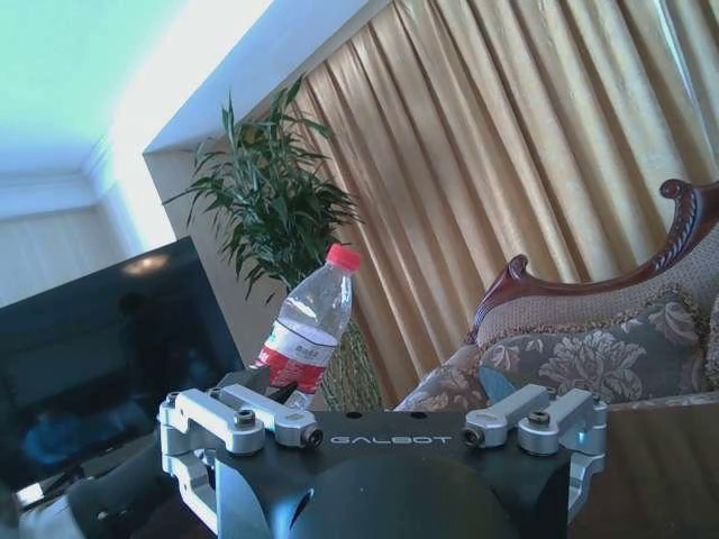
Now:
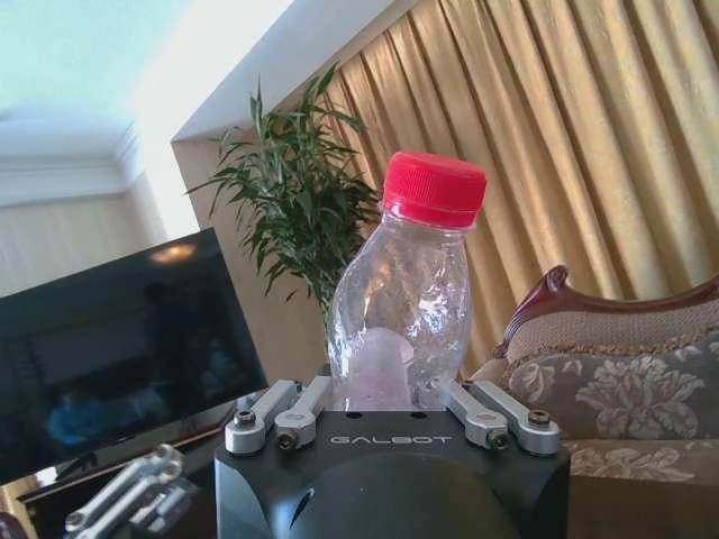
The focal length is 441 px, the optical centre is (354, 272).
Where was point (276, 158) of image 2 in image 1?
[250, 167]
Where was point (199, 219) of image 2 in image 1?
[175, 228]
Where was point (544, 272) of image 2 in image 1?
[507, 262]
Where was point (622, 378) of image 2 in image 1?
[578, 352]
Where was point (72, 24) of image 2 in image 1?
[41, 42]
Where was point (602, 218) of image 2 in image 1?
[557, 210]
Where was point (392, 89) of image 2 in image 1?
[358, 95]
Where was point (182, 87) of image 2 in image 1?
[152, 99]
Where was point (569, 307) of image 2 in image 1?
[530, 292]
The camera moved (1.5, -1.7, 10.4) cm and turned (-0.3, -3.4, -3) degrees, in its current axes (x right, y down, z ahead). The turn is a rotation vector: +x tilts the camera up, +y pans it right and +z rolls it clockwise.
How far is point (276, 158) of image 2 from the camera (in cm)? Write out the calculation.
Same point in image 1: (250, 167)
Lens distortion: small
Corrected for the turn = (250, 167) rotated by (0.3, 3.4, 3) degrees = (283, 161)
Disparity in x = 283 - 276 = 7 px, too small to triangulate
Estimated depth ~ 214.5 cm
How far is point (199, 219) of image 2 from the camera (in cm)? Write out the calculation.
Same point in image 1: (175, 228)
Lens distortion: small
Corrected for the turn = (175, 228) rotated by (0.3, 3.4, 3) degrees = (207, 218)
Disparity in x = 207 - 199 = 8 px, too small to triangulate
Estimated depth ~ 266.3 cm
